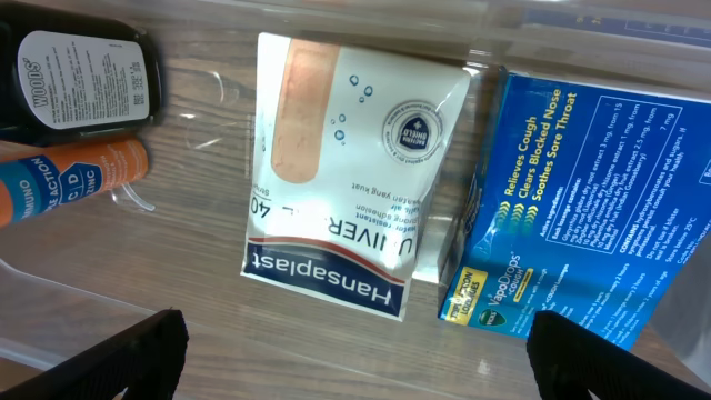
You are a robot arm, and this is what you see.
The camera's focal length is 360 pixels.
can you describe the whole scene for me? a few pharmacy-type items are laid out in what looks like a clear plastic bin over a wood-grain surface. there's an upside-down hansaplast plaster pack in the middle, a blue vapodrops cough box on the right, and a dark bottle with a white label plus an orange and blue tube-like container on the left. two black gripper fingers poke in from the bottom edge.
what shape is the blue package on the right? a rectangular box
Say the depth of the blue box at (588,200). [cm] Close to 12.6 cm.
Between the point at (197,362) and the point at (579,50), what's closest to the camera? I'd say the point at (579,50).
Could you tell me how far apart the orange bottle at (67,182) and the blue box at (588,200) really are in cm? Around 21.4 cm, point to point.
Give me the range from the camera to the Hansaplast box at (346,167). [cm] Looks like 13.8 cm.
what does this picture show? a gripper's view down onto a pack of plasters, a blue box of cough drops, a dark bottle and an orange and blue container in what looks like a clear bin.
